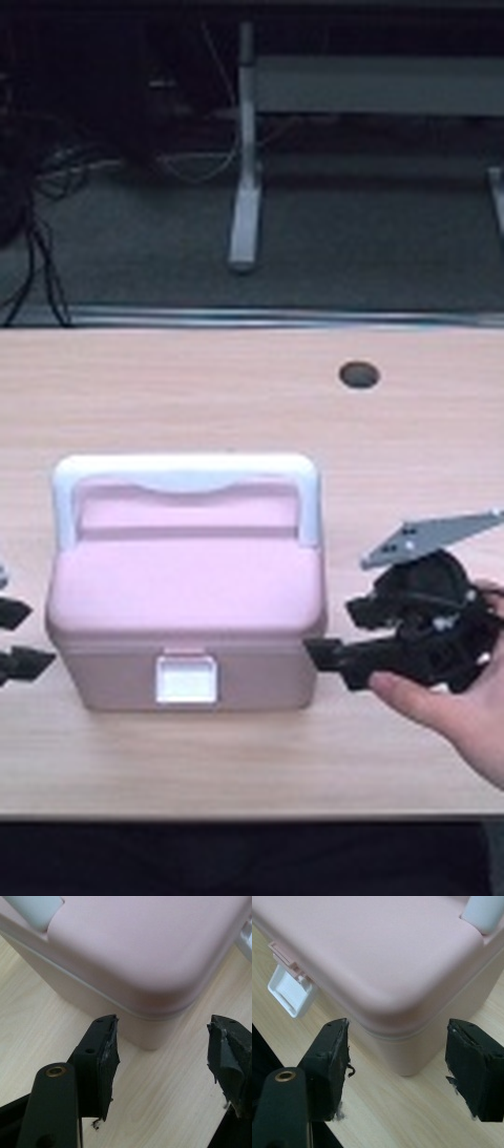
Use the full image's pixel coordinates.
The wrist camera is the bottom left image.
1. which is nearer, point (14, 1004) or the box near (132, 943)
Of the two, point (14, 1004) and the box near (132, 943), the one nearest the camera is the box near (132, 943).
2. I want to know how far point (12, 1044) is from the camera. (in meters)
Looking through the camera, point (12, 1044) is about 0.257 meters away.
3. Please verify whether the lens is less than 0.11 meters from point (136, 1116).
nope
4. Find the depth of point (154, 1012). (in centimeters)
Point (154, 1012) lies at roughly 11.9 centimeters from the camera.
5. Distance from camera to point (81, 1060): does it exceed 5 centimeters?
yep
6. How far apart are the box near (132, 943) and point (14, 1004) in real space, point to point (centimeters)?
A straight line from the box near (132, 943) to point (14, 1004) would be 20.5 centimeters long.
